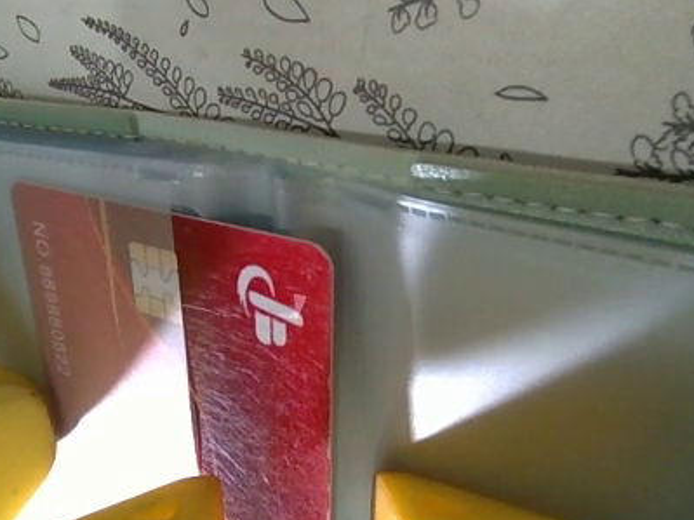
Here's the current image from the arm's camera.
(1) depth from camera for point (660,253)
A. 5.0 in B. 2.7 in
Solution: B. 2.7 in
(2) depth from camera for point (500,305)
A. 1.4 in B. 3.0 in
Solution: B. 3.0 in
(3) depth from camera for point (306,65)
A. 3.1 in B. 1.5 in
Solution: A. 3.1 in
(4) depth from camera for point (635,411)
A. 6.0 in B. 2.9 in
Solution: B. 2.9 in
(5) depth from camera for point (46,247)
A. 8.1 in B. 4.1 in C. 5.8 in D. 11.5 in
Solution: B. 4.1 in
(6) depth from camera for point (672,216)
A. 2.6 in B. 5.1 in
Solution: A. 2.6 in
